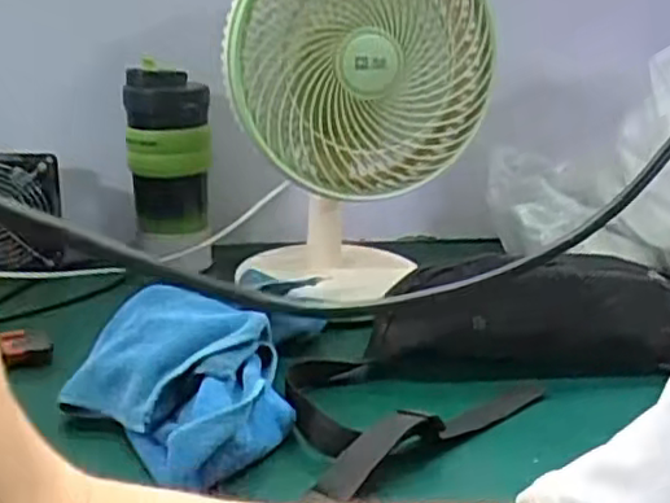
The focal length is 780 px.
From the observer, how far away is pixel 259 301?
0.67 m

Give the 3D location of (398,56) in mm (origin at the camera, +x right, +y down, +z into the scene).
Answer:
(54, -164, 659)

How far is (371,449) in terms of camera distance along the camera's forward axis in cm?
47.5

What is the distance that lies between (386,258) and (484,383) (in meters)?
0.26

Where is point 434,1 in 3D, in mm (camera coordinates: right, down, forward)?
(85, -212, 665)

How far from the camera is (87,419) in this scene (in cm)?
55.1

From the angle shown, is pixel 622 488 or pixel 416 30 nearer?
pixel 622 488

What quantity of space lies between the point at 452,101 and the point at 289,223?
1.013 feet

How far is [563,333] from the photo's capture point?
62.3 cm

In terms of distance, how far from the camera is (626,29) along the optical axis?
94.8 centimetres

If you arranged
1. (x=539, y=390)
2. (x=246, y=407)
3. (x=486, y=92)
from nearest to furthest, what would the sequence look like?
(x=246, y=407), (x=539, y=390), (x=486, y=92)

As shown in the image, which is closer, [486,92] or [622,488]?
[622,488]

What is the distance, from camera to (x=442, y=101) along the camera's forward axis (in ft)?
2.21

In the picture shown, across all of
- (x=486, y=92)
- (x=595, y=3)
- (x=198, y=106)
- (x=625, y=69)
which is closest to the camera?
(x=486, y=92)

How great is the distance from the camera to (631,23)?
3.127ft

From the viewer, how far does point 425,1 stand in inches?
25.92

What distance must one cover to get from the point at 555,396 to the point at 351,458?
0.641 feet

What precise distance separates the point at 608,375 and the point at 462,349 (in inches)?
4.64

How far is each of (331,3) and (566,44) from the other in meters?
0.34

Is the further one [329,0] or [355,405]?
[329,0]

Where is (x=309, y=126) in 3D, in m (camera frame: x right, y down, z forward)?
(-0.022, -0.108, 0.673)

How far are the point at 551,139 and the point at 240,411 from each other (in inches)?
24.23

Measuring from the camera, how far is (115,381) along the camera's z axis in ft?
1.74
